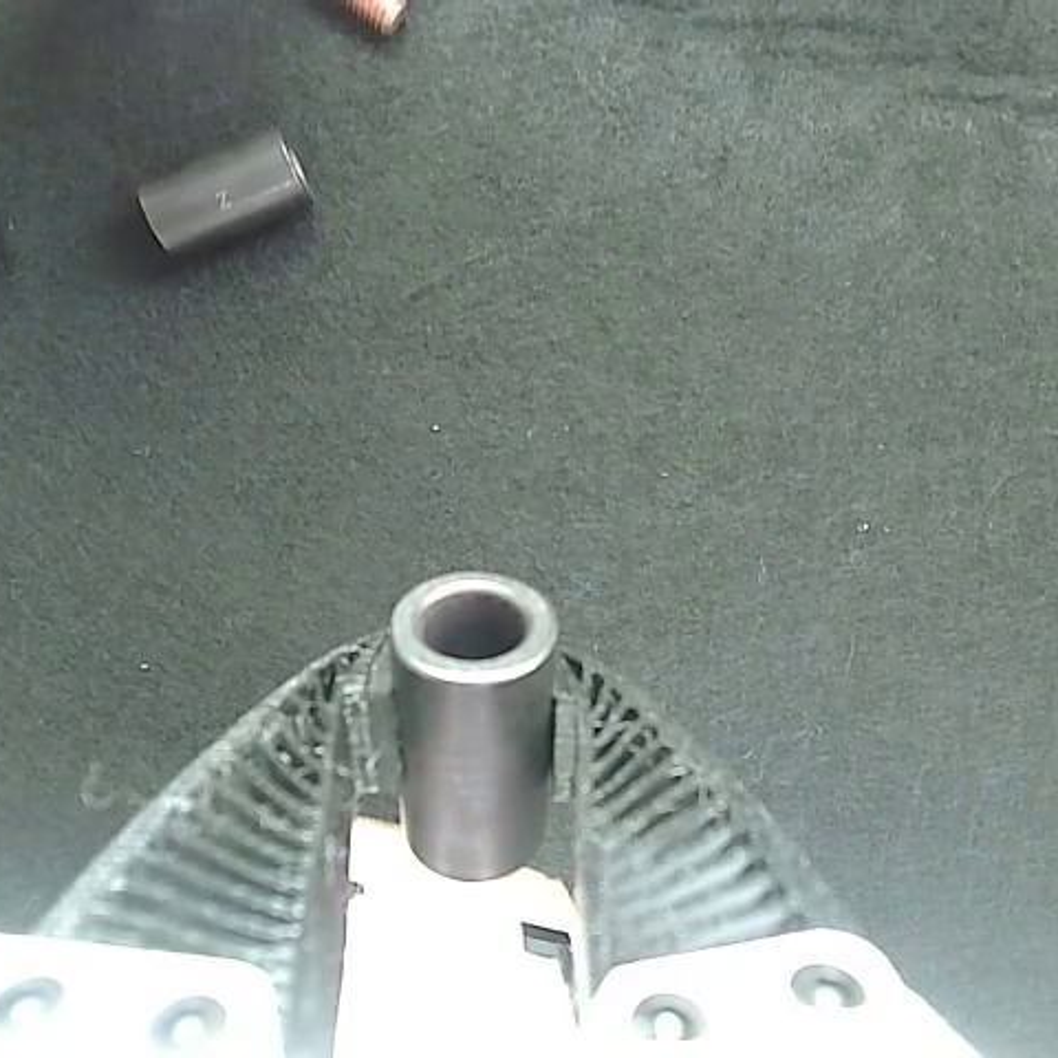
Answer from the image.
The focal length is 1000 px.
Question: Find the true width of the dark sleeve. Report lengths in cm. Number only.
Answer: 1.9

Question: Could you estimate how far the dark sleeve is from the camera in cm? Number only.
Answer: 11.8

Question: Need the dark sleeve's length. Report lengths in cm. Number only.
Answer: 4.1

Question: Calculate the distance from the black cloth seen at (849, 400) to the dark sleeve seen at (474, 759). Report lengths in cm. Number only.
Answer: 16.7

